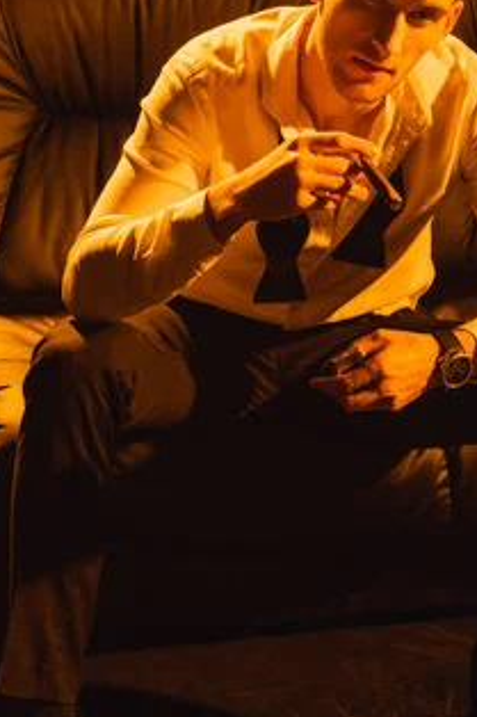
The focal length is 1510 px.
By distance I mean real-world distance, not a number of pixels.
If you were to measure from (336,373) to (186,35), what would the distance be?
3.23ft

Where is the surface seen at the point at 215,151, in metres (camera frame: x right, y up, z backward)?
(-0.03, 0.30, -2.17)

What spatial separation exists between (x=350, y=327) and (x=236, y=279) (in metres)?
0.19

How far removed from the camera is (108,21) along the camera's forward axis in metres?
2.81

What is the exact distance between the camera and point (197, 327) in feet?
7.23

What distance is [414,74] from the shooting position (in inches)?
85.1

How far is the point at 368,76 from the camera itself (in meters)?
2.01

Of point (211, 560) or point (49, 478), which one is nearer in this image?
point (49, 478)

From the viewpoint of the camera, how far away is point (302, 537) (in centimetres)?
229

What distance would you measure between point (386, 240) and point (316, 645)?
68 cm

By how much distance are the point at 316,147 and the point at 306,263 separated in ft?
0.96

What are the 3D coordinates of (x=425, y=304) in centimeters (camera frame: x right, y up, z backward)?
(34, 10, -275)

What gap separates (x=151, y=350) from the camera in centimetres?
208

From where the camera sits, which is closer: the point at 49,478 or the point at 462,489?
the point at 49,478

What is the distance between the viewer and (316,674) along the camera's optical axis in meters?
2.38

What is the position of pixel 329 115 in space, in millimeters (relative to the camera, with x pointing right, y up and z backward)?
(129, 344, -2128)

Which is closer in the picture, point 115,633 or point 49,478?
point 49,478

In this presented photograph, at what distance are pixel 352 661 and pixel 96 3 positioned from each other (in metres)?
1.29

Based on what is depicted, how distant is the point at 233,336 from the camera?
221 cm

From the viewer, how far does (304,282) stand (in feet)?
7.31

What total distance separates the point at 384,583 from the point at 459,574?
131 millimetres
